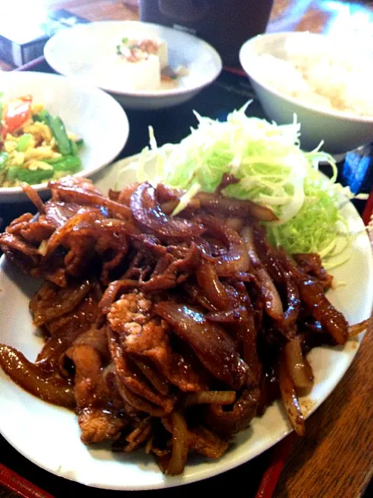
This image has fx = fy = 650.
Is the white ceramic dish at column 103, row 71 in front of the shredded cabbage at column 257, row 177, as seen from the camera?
No
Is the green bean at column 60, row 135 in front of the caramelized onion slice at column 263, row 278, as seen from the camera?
No
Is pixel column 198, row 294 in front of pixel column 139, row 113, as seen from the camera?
Yes
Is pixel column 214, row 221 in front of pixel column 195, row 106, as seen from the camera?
Yes
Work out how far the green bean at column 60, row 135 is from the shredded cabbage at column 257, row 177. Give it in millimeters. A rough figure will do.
146
